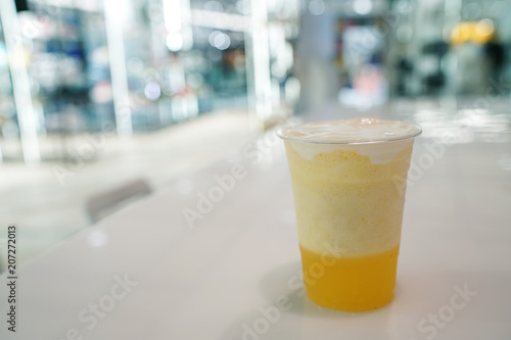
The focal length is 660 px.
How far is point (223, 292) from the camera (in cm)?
47.5
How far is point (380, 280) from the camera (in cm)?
43.1
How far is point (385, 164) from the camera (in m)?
0.414
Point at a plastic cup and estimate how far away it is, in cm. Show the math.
Position in the image: (349, 206)
Opposite edges: (349, 310), (351, 120)
Apparent size = sqrt((351 - 349)^2 + (310 - 120)^2) = 190 px
Real size: about 12.3 cm
Depth = focal length * real size / apparent size = 660 * 12.3 / 190 = 42.7 cm
